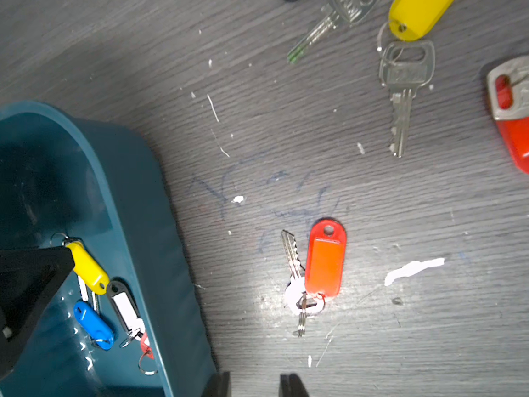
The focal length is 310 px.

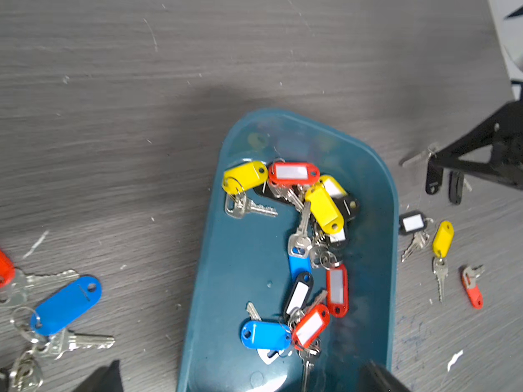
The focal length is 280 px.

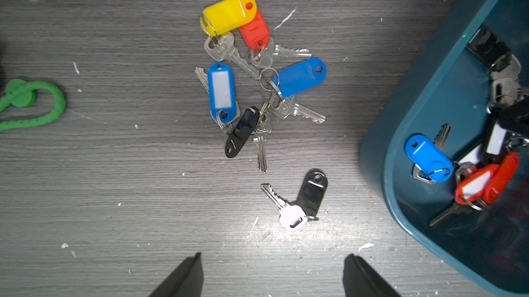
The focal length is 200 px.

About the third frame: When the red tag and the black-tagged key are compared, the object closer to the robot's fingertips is the black-tagged key.
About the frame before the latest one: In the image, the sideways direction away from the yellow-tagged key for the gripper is left.
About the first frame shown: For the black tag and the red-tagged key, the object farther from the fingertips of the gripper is the black tag.
